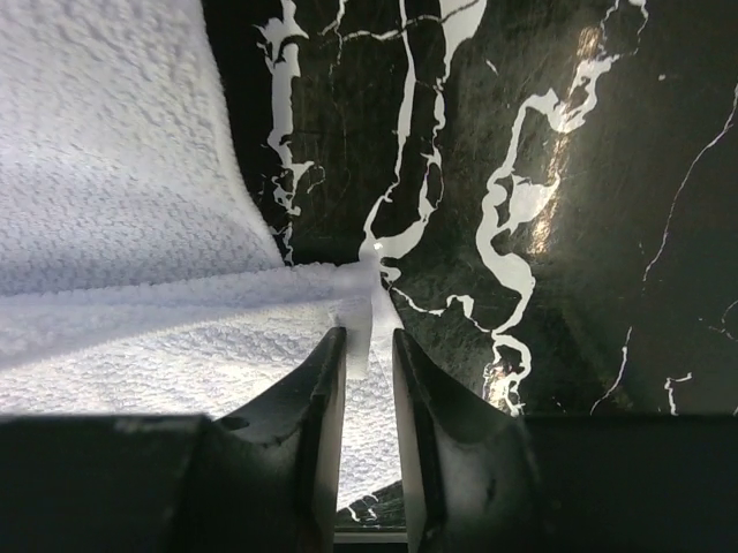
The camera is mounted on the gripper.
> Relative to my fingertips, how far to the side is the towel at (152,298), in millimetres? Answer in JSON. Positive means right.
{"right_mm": -75}
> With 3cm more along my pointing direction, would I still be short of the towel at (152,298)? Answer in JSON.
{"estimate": false}
